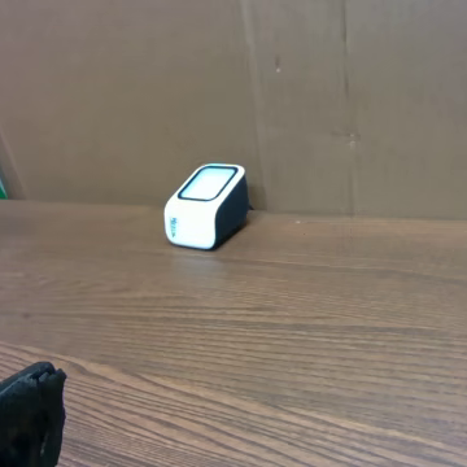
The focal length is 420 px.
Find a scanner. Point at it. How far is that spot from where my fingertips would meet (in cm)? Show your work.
Where the fingertips would meet: at (283, 386), depth ≈ 9.5 cm
Scanner: at (208, 205), depth ≈ 57.9 cm
Ahead = object depth − fingertip depth = 57.9 − 9.5 = 48.4 cm
Right of the fingertips ≈ -10.4 cm
Down from the fingertips ≈ -7.1 cm
Total distance = √(ahead² + right² + down²) = √(48.4² + (-10.4)² + (-7.1)²) = 50.0 cm
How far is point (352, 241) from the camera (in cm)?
57.2
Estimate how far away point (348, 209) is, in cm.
65.5
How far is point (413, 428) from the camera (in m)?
0.297
